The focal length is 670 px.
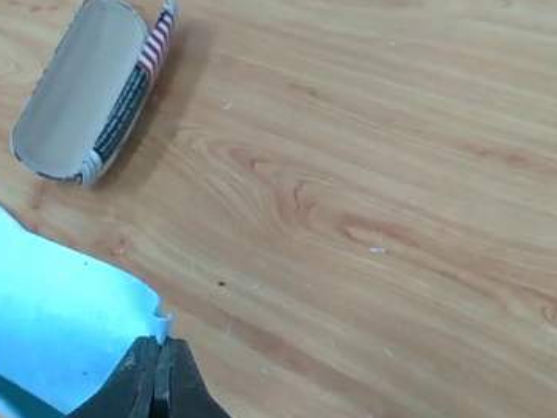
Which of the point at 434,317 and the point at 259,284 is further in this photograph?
the point at 259,284

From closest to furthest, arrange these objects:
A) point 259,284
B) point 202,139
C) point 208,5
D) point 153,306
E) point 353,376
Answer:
point 153,306 → point 353,376 → point 259,284 → point 202,139 → point 208,5

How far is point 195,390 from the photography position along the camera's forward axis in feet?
0.351

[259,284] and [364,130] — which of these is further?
[364,130]

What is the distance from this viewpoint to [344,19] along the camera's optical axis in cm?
52.4

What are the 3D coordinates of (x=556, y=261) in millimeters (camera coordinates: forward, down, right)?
(401, 31, 155)

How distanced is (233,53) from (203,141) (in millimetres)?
81

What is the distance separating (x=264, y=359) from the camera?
40.9 centimetres

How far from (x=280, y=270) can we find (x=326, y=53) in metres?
0.174

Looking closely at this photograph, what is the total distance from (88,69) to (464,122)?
0.922 feet

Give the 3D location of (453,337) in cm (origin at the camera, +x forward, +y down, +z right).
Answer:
(39.2, 7.4, 9.8)

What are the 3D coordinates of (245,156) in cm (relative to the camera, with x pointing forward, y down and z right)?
(48.6, -3.7, -2.5)

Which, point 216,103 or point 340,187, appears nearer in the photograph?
point 340,187

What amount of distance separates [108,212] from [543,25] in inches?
12.73

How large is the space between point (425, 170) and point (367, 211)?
4.5 centimetres

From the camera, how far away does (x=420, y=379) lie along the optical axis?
15.13 inches

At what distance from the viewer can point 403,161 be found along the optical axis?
45.5cm

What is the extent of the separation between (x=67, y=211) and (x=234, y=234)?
139 mm

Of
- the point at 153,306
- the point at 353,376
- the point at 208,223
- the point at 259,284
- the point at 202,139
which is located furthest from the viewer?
the point at 202,139

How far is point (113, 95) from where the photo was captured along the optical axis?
1.669 ft

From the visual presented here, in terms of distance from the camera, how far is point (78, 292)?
15.4 centimetres

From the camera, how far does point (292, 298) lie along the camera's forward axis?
425 millimetres

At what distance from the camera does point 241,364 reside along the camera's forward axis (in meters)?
0.411
